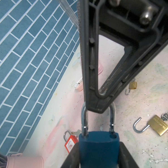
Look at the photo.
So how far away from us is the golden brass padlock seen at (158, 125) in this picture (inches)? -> 6.9 in.
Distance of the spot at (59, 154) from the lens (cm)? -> 33.8 cm.
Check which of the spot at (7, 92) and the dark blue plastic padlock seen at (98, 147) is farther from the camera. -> The spot at (7, 92).
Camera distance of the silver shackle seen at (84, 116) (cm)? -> 8.2 cm.
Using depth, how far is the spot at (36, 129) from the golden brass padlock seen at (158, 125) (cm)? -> 56.3 cm.
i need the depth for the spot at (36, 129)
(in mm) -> 532 mm.
